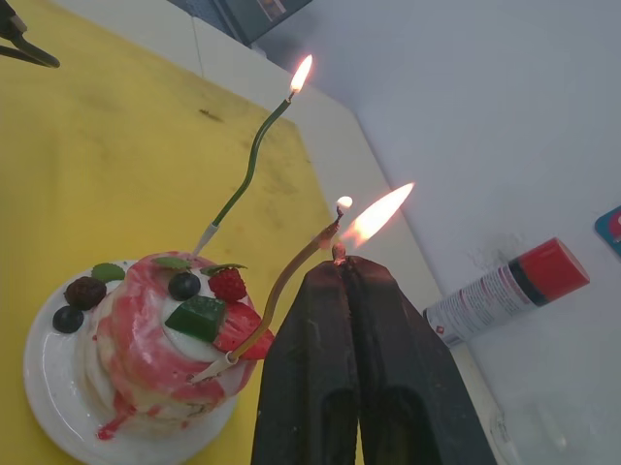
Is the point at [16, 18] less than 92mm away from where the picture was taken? no
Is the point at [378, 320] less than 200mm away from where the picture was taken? yes
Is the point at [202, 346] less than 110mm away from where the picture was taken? no
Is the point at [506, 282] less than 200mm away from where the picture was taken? no
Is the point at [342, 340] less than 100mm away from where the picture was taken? yes
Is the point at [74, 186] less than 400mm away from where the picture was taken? yes
